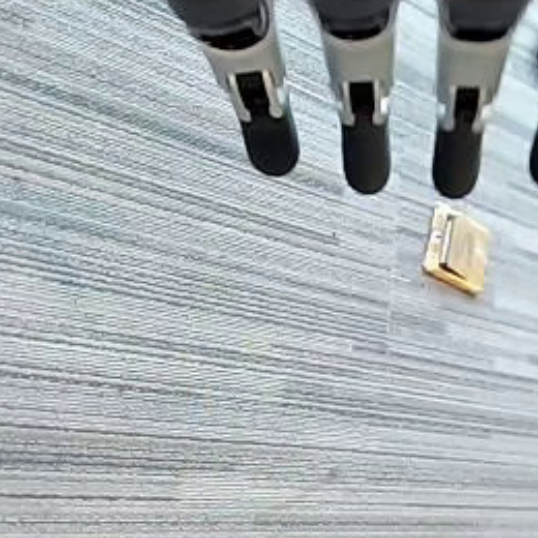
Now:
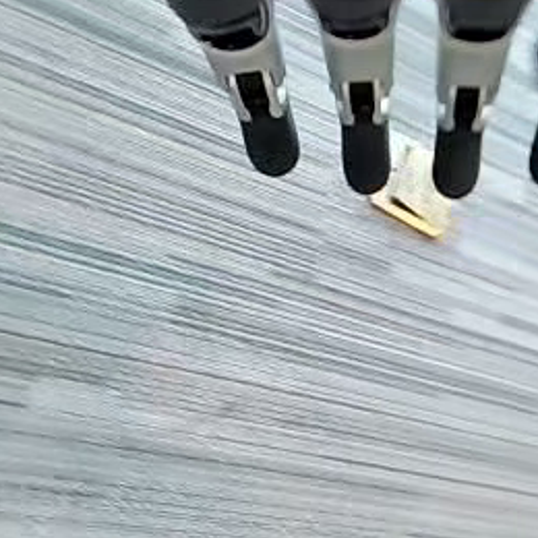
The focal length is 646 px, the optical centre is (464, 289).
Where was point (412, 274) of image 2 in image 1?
[461, 330]
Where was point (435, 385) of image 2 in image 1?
[486, 427]
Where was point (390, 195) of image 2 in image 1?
[438, 261]
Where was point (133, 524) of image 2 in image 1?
out of view
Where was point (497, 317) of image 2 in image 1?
[528, 358]
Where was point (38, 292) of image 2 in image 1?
[176, 396]
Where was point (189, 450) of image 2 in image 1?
[306, 516]
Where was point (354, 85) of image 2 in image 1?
on the gripper
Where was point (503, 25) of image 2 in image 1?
on the gripper
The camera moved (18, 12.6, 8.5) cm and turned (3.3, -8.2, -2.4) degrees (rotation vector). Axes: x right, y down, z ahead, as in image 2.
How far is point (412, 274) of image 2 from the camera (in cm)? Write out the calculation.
In image 1: (461, 330)
Lens distortion: small
Without the rotation = (461, 330) rotated by (-3.3, 8.2, 2.4) degrees = (552, 370)
Shift in x = 552 - 412 = 140 px
Pixels from centre = 552 - 464 = 88 px
Depth = (focal length * move right - pixels from centre * move ahead) / shift = (646 * 18 - 88 * 8.5) / 140 = (11628 - 748) / 140 = 10880 / 140 = 77.7 cm
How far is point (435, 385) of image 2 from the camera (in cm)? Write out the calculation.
In image 1: (486, 427)
Lens distortion: small
Without the rotation = (486, 427) rotated by (-3.3, 8.2, 2.4) degrees = (574, 472)
Shift in x = 574 - 435 = 139 px
Pixels from centre = 574 - 464 = 110 px
Depth = (focal length * move right - pixels from centre * move ahead) / shift = (646 * 18 - 110 * 8.5) / 139 = (11628 - 935) / 139 = 10693 / 139 = 76.9 cm
